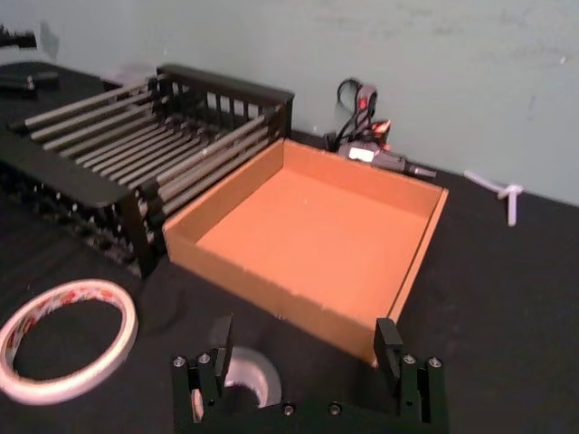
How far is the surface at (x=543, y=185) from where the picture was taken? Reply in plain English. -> From the viewpoint of this photo, the surface at (x=543, y=185) is 426 mm away.
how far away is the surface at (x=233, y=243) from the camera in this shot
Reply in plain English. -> The estimated depth of the surface at (x=233, y=243) from the camera is 344 mm.
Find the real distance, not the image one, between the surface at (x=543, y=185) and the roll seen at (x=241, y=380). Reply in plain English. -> Measured in 3D, the distance from the surface at (x=543, y=185) to the roll seen at (x=241, y=380) is 414 mm.
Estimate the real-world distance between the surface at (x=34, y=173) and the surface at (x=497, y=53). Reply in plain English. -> Between the surface at (x=34, y=173) and the surface at (x=497, y=53), the distance is 454 mm.
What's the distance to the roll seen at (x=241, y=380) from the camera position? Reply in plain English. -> The estimated depth of the roll seen at (x=241, y=380) from the camera is 239 mm.
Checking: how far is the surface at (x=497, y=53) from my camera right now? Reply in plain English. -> The camera depth at the surface at (x=497, y=53) is 376 mm.
